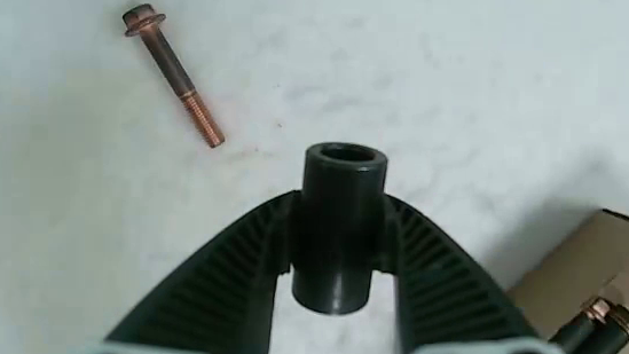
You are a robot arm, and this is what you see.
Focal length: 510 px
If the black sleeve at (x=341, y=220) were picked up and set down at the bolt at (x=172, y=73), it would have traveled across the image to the left.
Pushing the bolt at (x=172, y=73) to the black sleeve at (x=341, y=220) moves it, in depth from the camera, closer
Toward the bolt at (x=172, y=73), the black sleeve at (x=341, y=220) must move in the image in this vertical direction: up.
